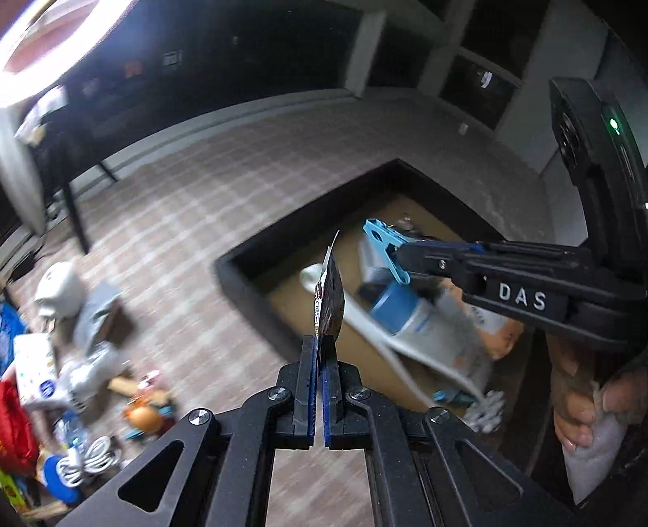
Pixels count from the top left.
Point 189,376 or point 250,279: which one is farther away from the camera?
point 250,279
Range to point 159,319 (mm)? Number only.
196
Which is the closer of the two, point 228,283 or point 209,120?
point 228,283
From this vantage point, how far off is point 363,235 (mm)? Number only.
305
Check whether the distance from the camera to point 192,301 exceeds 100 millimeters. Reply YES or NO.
YES
